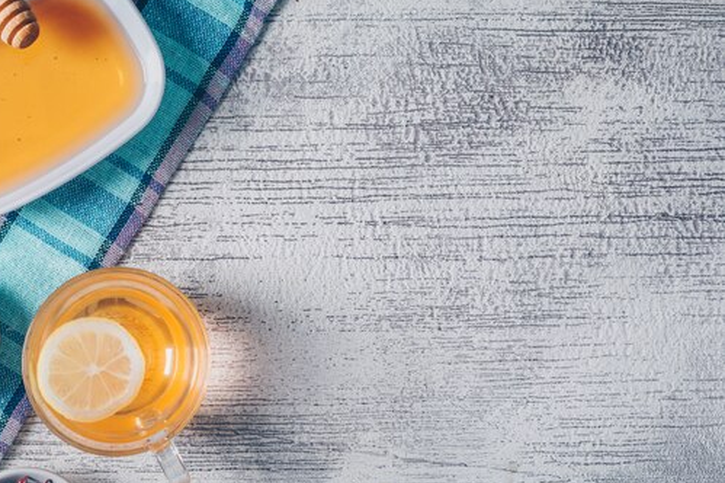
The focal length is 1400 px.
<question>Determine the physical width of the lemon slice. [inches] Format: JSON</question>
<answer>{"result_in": 2.1}</answer>
